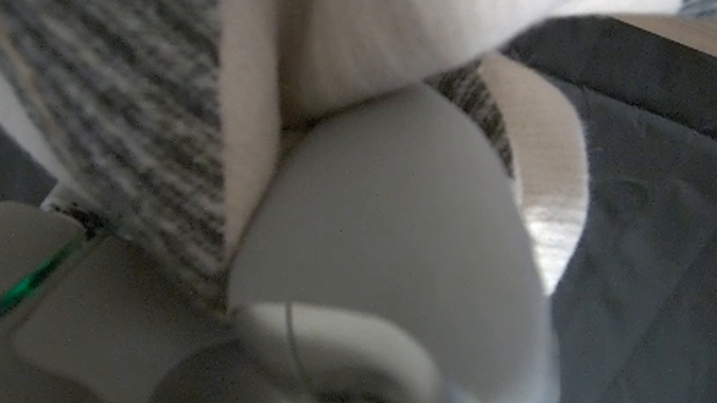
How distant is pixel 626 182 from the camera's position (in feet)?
2.246

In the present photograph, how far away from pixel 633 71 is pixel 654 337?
1.349 feet

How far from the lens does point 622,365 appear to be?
0.779 m

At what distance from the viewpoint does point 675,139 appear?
0.665 m

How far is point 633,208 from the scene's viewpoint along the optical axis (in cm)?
69.9

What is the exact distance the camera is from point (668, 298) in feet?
2.444

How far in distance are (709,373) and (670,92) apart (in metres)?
0.445

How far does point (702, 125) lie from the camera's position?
66.0 cm

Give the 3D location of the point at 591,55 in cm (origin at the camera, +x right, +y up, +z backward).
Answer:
(32.5, 19.7, -61.6)

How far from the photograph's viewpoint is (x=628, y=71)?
628 millimetres

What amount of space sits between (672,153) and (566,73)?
0.198 metres

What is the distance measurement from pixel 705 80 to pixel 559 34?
212mm

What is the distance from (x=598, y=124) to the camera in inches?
25.71

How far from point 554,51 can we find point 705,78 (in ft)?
0.684

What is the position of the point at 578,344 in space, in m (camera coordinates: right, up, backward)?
(0.364, -0.220, -0.771)

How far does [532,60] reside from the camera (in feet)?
2.003

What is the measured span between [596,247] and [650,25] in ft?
1.096

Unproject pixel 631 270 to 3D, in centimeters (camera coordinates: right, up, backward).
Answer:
(42.7, -9.7, -73.1)
